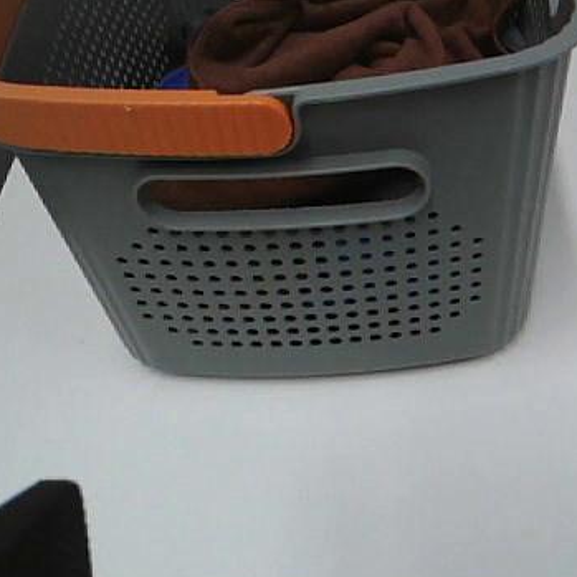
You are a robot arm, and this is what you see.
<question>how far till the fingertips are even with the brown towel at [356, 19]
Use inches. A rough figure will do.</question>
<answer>17 in</answer>
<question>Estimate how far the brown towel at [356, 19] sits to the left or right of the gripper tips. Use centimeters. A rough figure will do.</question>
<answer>left: 1 cm</answer>
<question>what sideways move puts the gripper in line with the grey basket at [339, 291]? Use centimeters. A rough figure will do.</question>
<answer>left: 2 cm</answer>
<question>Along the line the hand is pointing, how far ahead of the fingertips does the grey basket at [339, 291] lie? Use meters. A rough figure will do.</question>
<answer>0.27 m</answer>
